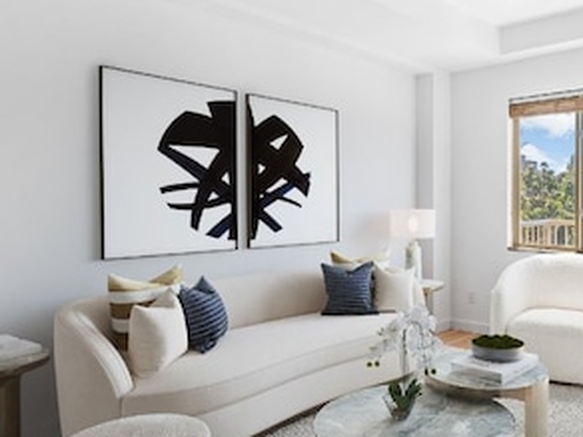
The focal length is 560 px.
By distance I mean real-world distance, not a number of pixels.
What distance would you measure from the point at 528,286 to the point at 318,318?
1.66 m

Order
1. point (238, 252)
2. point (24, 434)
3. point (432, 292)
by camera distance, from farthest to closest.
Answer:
point (432, 292) → point (238, 252) → point (24, 434)

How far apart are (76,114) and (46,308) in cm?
106

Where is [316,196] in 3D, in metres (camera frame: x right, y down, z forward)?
(0.23, -0.17, 4.39)

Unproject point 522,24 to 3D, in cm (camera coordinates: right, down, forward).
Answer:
(195, -164, 436)

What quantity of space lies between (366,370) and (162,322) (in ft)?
4.30

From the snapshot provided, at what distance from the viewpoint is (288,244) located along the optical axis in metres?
4.25

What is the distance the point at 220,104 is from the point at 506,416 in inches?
105

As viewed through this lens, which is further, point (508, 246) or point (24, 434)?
point (508, 246)

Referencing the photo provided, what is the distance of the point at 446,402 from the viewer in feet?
7.88

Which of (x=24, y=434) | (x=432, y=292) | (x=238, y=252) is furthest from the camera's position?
(x=432, y=292)

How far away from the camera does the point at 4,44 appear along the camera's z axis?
10.4 feet

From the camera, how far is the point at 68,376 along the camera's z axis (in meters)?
2.86

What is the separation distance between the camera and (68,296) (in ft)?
11.2

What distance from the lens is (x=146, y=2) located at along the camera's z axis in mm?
3618

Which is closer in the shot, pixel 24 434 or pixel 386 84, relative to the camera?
pixel 24 434

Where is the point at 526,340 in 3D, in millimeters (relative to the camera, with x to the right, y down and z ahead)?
(1624, 847, 3608)

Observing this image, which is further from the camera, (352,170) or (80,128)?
(352,170)

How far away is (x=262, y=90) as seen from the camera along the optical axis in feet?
13.6

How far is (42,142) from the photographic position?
3290 millimetres

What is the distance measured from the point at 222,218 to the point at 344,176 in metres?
1.20

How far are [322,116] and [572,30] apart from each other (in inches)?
82.4

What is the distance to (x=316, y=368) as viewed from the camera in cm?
323
